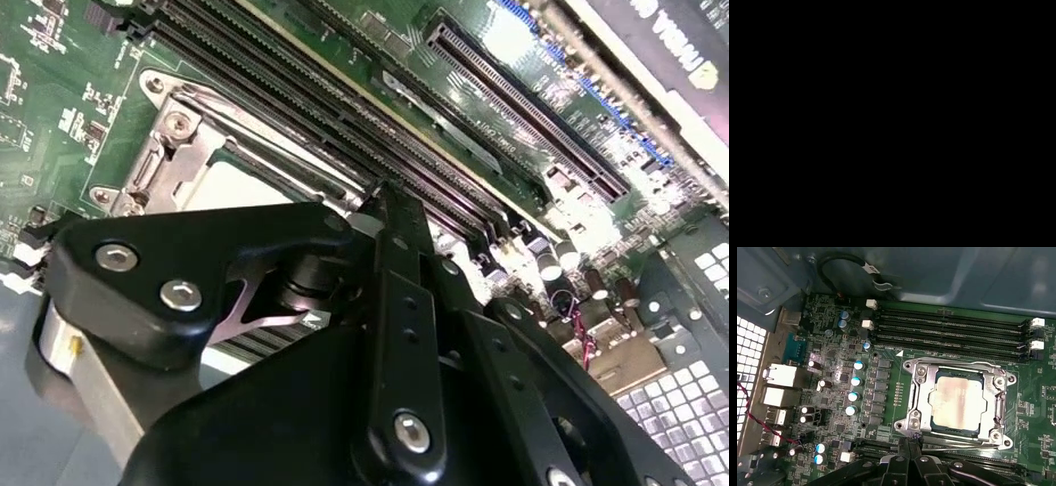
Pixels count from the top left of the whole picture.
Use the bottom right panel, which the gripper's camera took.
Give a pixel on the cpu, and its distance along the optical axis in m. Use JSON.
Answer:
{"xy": [957, 403], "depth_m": 0.171}

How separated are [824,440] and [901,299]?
0.509ft

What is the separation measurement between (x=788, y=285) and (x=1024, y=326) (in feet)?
0.654

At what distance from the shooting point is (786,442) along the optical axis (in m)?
0.176

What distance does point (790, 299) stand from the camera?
17.9cm

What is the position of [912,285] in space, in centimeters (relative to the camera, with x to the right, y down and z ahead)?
(1.5, -7.5, 17.6)

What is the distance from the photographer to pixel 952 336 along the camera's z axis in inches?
7.32

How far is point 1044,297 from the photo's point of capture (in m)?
0.160

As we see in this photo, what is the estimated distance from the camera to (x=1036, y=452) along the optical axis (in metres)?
0.169

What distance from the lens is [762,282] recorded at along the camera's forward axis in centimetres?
12.5

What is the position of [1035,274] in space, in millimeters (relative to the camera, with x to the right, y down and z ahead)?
(97, -67, 136)

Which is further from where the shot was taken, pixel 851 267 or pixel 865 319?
pixel 865 319

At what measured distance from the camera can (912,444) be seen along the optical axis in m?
0.143

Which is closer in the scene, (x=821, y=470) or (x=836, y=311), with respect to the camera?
(x=821, y=470)

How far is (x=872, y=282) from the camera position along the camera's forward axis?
17.6 centimetres

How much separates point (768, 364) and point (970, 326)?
0.601 ft

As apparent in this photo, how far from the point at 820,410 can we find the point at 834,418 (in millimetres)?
16

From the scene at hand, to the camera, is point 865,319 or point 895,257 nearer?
point 895,257
